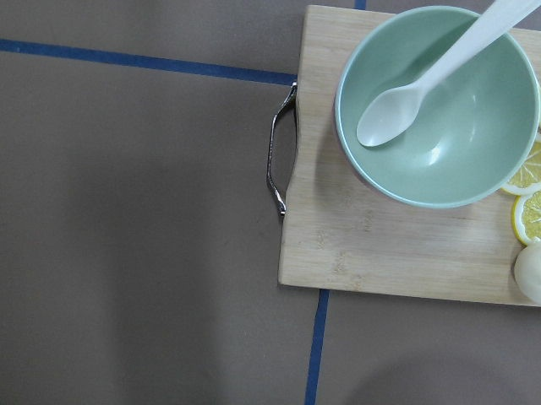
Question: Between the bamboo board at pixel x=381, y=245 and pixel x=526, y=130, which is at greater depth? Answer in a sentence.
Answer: When the bamboo board at pixel x=381, y=245 and pixel x=526, y=130 are compared by camera distance, the farther is the bamboo board at pixel x=381, y=245.

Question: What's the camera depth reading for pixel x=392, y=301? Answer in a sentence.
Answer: Pixel x=392, y=301 appears at a camera distance of 35.6 centimeters.

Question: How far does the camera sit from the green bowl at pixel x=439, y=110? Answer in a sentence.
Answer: Measured from the camera, the green bowl at pixel x=439, y=110 is 31.1 centimeters away.

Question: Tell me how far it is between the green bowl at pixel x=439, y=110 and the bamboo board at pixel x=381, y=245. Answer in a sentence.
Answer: Taking depth into account, the green bowl at pixel x=439, y=110 and the bamboo board at pixel x=381, y=245 are 12.1 centimeters apart.

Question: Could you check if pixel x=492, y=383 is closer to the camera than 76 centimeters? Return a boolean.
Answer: true

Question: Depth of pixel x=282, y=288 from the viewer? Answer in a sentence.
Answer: The depth at pixel x=282, y=288 is 35.6 centimeters.

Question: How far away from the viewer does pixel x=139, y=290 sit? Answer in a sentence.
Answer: Seen from the camera, pixel x=139, y=290 lies at a depth of 35.2 centimeters.

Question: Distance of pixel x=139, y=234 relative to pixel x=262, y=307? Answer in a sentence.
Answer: The distance separating pixel x=262, y=307 and pixel x=139, y=234 is roughly 12.9 centimeters.

